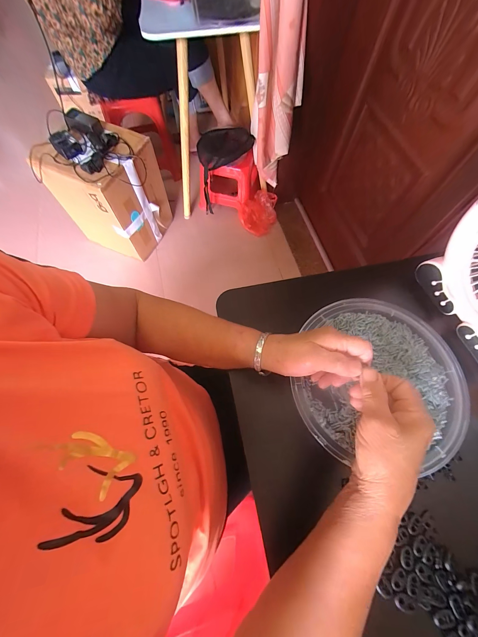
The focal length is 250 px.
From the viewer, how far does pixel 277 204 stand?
1.492 meters

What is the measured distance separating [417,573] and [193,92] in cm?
189.0

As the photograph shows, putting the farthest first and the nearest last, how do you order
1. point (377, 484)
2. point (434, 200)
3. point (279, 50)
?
point (279, 50), point (434, 200), point (377, 484)

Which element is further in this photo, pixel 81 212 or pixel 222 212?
pixel 222 212

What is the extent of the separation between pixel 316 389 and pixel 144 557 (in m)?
0.257

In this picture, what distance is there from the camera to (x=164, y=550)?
0.201 metres

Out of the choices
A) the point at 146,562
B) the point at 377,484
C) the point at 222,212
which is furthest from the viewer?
the point at 222,212

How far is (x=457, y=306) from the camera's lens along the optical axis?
1.244 feet

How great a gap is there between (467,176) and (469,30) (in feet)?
0.975

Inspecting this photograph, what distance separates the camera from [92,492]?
176 millimetres

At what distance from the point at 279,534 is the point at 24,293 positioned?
0.373 metres

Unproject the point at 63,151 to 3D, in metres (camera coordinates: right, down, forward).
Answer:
(-0.644, -0.614, 0.924)

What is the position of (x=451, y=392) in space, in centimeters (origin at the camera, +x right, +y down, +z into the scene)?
(29.5, 10.3, 34.9)

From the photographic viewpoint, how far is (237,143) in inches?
47.19

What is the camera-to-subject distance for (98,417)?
0.704 ft

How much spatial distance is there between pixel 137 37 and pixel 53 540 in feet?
5.224

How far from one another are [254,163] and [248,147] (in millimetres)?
93

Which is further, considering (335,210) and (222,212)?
(222,212)

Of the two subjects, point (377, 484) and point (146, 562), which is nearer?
point (146, 562)

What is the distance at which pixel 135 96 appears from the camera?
1.165 m

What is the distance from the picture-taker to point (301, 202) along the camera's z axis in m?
1.435

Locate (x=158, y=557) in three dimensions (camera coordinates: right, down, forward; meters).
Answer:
(-0.063, 0.185, 0.195)

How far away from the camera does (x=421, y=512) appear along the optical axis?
0.996ft
